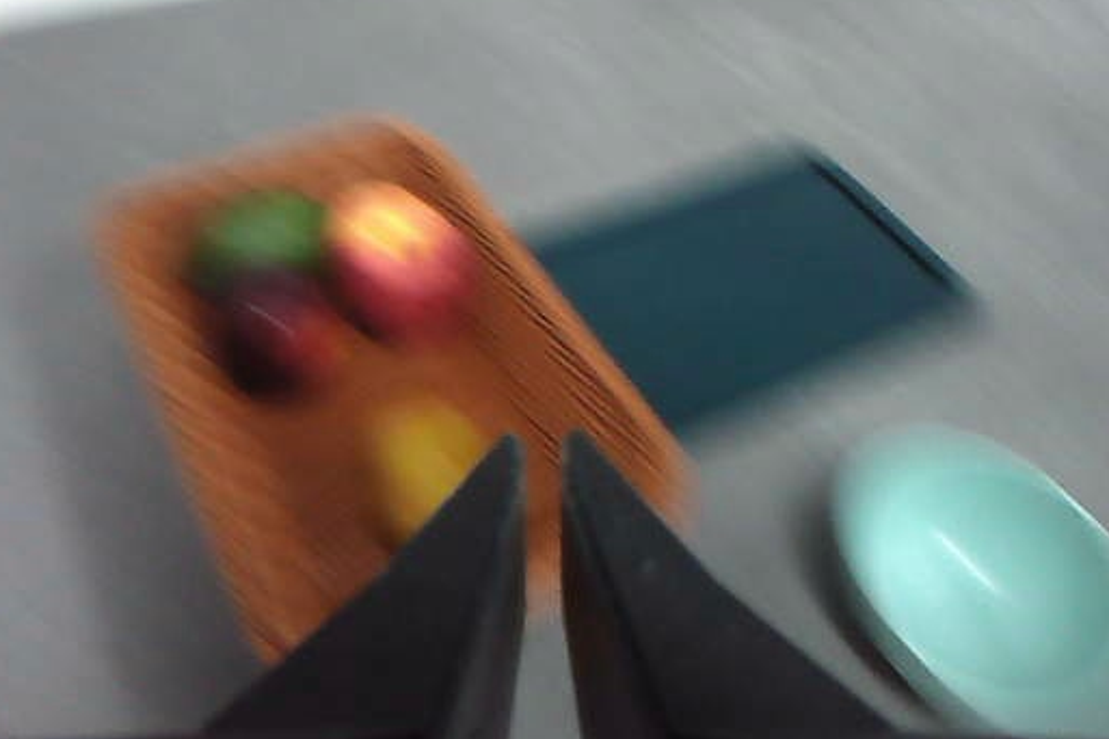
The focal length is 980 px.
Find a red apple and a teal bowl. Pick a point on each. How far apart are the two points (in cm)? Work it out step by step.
Red apple: pixel (401, 258), depth ≈ 50.7 cm
Teal bowl: pixel (995, 595), depth ≈ 46.3 cm
Difference in the image plane ≈ 32.6 cm
Depth difference = 50.7 - 46.3 = 4.4 cm
Distance = √(difference in the image plane² + depth difference²) = √(32.6² + 4.4²) = 32.9 cm
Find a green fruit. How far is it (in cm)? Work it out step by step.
Pixel: (264, 227)
Edges: (194, 254), (323, 219)
Size in the image = √((323 - 194)² + (254 - 219)²) = 134 px
Actual size ≈ 7.0 cm
Distance = focal length × actual size / size in the image = 980 × 7.0 / 134 = 51.2 cm
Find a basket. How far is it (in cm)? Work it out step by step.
Pixel: (275, 469)
Edges: (180, 458), (571, 309)
Size in the image = √((571 - 180)² + (458 - 309)²) = 418 px
Actual size ≈ 19.8 cm
Distance = focal length × actual size / size in the image = 980 × 19.8 / 418 = 46.4 cm
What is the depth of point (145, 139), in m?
0.677
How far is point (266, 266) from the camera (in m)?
0.506
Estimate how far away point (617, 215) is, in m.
0.652
